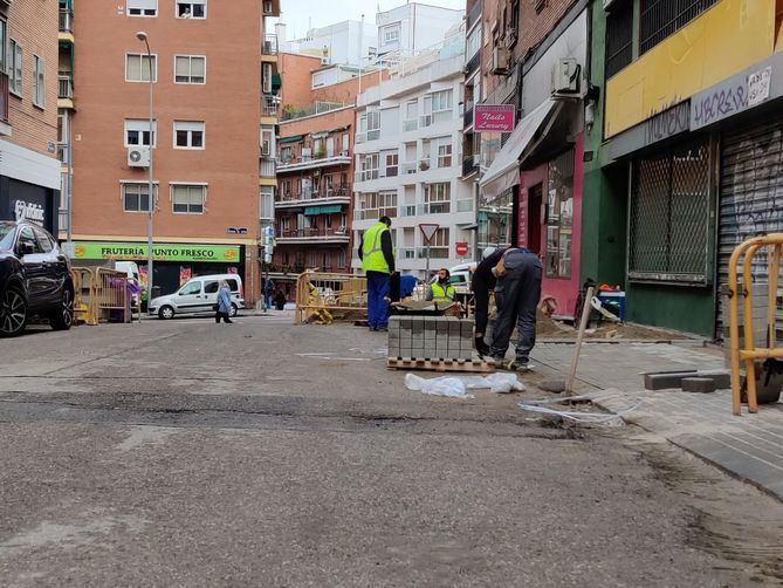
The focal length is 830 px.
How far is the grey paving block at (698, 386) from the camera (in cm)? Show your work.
Endpoints: (680, 383), (715, 386)
Actual size ≈ 31.4 cm
Size in pixels = √((715 - 680)² + (386 - 383)²) = 35 px
Depth = focal length × actual size / size in pixels = 830 × 31.4 / 35 = 744.6 cm
